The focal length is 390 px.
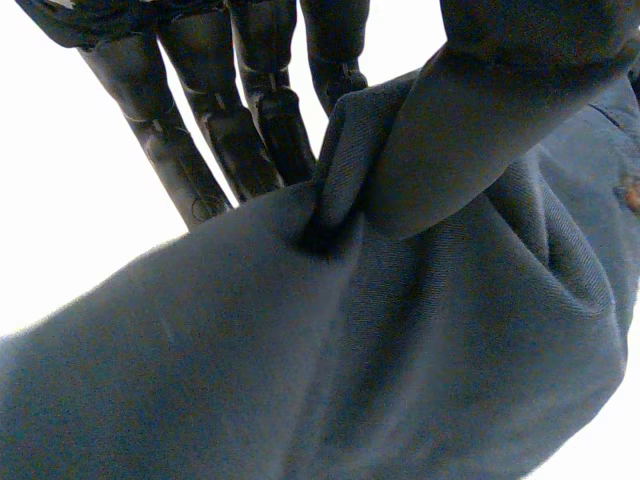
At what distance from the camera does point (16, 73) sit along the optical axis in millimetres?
555

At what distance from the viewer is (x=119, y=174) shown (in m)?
0.57

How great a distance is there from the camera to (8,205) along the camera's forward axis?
0.52 metres

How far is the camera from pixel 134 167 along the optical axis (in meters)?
0.59

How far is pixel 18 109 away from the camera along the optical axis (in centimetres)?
54.6

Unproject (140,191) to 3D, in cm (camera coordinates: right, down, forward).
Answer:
(-26.7, -7.7, 57.8)

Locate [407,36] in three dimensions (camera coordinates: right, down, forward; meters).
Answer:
(0.190, -0.454, 0.855)

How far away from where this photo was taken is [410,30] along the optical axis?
861mm

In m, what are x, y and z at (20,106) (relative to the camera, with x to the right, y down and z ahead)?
(-0.423, -0.193, 0.548)

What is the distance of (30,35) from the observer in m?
0.57

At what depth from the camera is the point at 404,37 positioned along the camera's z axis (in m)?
0.85

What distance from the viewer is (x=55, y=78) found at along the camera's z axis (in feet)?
1.88
